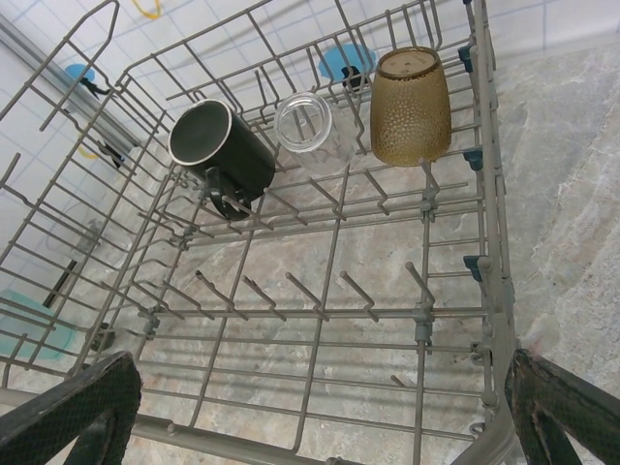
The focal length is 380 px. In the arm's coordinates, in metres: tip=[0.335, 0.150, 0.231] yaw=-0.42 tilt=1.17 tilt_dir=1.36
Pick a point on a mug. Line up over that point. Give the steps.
Mug: pixel (219, 150)
Spot straight below the gripper: below the picture
Gap right in the picture: about -0.153 m
Gap up in the picture: about 0.262 m
Picture right, in the arm's axes = (cos(yaw), sin(yaw)) = (cos(-0.42), sin(-0.42)) = (0.913, -0.408)
Picture up, in the arm's axes = (-sin(yaw), cos(yaw)) = (0.408, 0.913)
Move = gap right * picture right + gap up * picture up = -0.153 * (0.913, -0.408) + 0.262 * (0.408, 0.913) = (-0.033, 0.302) m
Goal = tip + move = (0.335, 0.150) + (-0.033, 0.302) = (0.302, 0.452) m
Distance to move = sqrt((-0.033)^2 + 0.302^2) = 0.304 m
Lined up already (within 0.02 m)? 0.304 >= 0.02, so no
